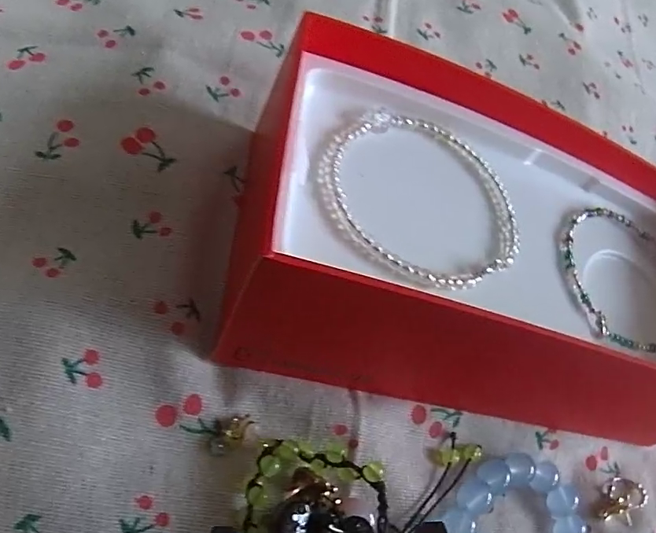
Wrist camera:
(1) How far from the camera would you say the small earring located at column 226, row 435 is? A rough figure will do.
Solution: Roughly 15 centimeters from the viewpoint.
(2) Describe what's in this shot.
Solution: A red box with a white interior holds two thin beaded bracelets on a cherry-print cloth, with more beaded jewelry and small gold-colored pieces lying in front of it.
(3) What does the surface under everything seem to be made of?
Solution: Woven fabric
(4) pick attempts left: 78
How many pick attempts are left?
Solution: 78 pick attempts
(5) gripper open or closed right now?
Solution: It looks open, with two dark tips set apart at the bottom edge.
